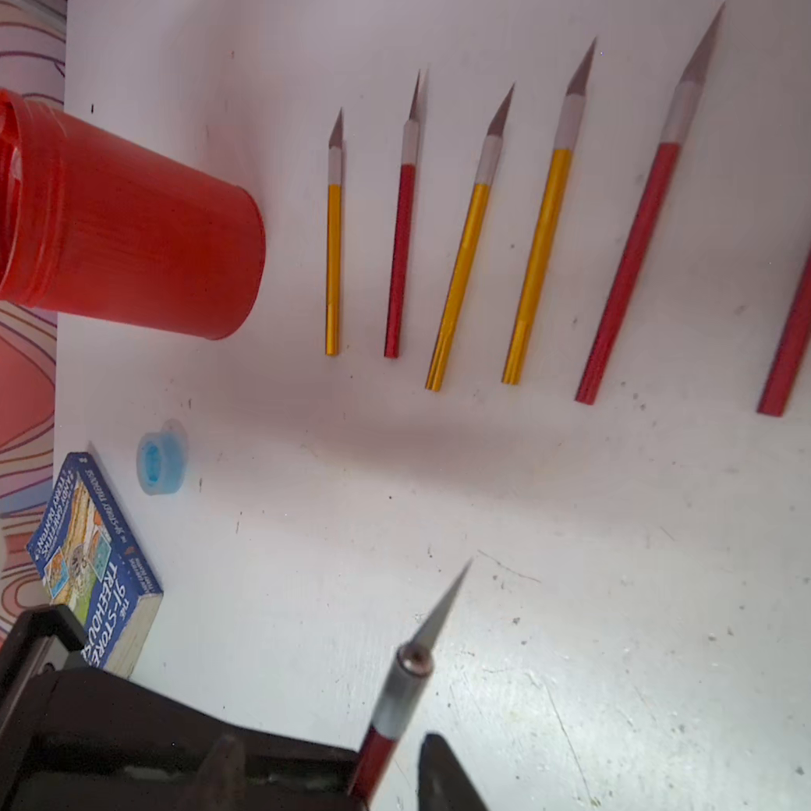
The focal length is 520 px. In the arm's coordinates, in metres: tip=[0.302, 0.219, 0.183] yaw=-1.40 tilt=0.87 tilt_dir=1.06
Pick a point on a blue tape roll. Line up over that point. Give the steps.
Blue tape roll: pixel (162, 458)
Spot straight below the gripper: (408, 724)
Gap right in the image ≈ -0.338 m
Gap up in the image ≈ 0.070 m
Image right, in the arm's axes = (cos(yaw), sin(yaw)) = (cos(-1.40), sin(-1.40)) = (0.170, -0.985)
Image up, in the arm's axes = (-sin(yaw), cos(yaw)) = (0.985, 0.170)
Move = gap right * image right + gap up * image up = -0.338 * (0.170, -0.985) + 0.070 * (0.985, 0.170) = (0.011, 0.345) m
Goal = tip + move = (0.302, 0.219) + (0.011, 0.345) = (0.313, 0.564) m
Distance to move = sqrt(0.011^2 + 0.345^2) = 0.345 m
Lined up before moving (within 0.02 m)? 0.345 >= 0.02, so no
